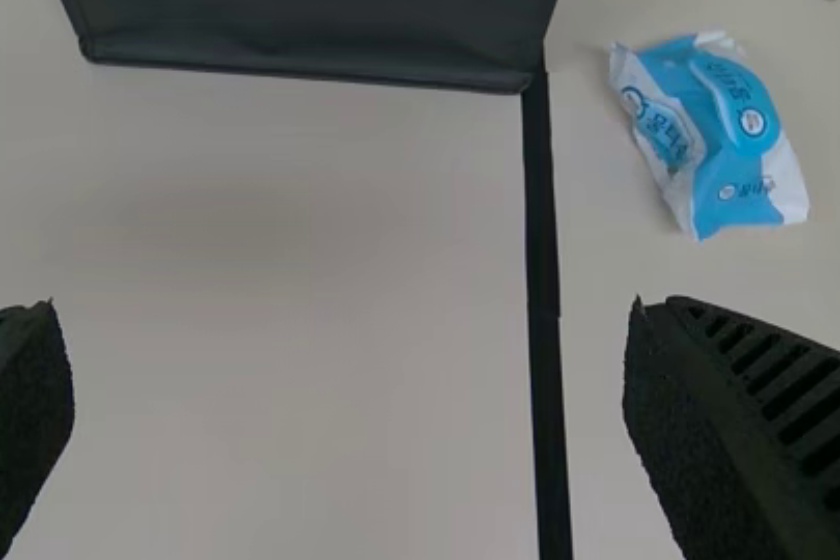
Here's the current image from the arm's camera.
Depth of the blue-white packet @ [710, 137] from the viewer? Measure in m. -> 0.464 metres
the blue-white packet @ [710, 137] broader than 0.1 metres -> no
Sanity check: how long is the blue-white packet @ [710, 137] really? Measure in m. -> 0.129 metres
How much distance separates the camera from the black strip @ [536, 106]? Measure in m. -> 0.534 metres
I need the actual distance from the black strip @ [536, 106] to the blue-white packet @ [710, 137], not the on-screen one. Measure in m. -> 0.117 metres
